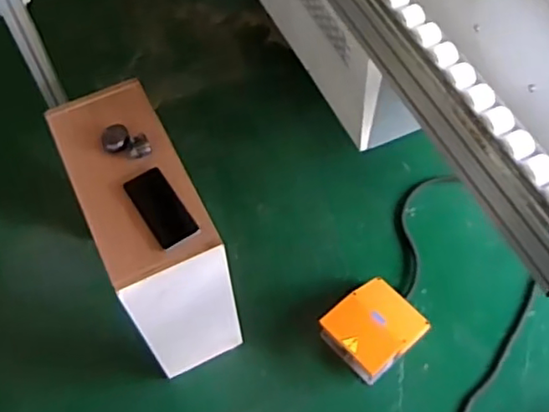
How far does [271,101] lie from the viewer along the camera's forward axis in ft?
5.55

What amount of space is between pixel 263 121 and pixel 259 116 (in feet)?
0.06

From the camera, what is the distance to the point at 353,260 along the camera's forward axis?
5.162 ft

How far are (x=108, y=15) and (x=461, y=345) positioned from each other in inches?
57.46

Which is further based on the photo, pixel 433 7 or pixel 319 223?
pixel 319 223

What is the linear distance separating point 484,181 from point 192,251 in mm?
504

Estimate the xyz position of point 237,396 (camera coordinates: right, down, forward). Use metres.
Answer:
(-0.089, 0.456, 1.449)

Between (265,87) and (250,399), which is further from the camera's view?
(265,87)

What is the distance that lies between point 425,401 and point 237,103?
0.91m

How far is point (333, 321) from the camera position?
1413mm

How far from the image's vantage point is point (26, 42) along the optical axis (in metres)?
1.21

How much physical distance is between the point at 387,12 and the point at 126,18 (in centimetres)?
138.5

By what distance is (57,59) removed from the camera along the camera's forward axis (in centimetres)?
189.9

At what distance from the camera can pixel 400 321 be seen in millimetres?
1413

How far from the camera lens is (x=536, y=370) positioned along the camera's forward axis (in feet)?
4.73

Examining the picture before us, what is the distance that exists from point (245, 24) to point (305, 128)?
0.57 metres

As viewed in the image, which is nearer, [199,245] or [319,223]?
[199,245]

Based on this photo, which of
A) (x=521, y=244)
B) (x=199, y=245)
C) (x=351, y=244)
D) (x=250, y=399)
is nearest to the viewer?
(x=521, y=244)

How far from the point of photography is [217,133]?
65.02 inches

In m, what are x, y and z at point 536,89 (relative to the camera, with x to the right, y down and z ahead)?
(0.390, -0.173, 0.914)

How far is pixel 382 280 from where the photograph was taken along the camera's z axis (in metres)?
1.47

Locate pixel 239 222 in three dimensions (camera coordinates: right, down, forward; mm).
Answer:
(-91, 43, 1590)

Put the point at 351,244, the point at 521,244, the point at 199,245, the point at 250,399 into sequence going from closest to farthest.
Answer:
the point at 521,244 < the point at 199,245 < the point at 250,399 < the point at 351,244
